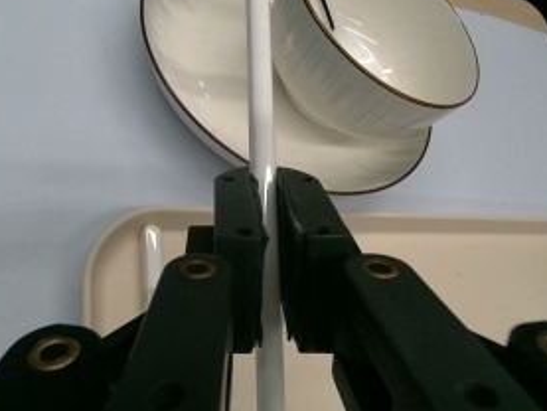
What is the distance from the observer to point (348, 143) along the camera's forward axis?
0.850 ft

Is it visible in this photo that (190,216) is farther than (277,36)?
No

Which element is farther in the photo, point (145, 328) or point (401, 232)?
point (401, 232)

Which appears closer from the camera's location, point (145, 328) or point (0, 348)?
point (145, 328)

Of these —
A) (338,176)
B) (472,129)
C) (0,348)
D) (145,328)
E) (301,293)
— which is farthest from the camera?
(472,129)

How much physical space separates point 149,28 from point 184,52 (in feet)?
0.107

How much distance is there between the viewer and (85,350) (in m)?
0.058

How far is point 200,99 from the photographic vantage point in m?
0.226

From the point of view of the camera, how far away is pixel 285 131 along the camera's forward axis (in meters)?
0.246

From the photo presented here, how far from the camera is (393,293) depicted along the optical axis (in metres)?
0.070

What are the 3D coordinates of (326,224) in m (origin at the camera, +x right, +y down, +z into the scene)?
(0.010, 0.004, 0.086)

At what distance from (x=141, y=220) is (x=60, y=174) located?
4.3cm

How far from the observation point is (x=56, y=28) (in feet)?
0.702

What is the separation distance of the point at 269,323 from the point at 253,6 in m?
0.085

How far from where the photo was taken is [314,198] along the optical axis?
95 millimetres

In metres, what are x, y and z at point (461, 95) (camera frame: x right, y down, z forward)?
(0.093, -0.055, 0.223)

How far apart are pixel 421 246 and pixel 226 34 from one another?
0.172m

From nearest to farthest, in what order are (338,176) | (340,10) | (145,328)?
(145,328), (338,176), (340,10)

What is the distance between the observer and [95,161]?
7.55 inches

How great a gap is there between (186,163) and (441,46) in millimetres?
159

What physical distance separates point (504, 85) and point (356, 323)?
397 mm

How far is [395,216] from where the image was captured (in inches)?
9.59

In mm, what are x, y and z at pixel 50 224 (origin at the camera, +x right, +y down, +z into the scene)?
(-93, 8, 170)
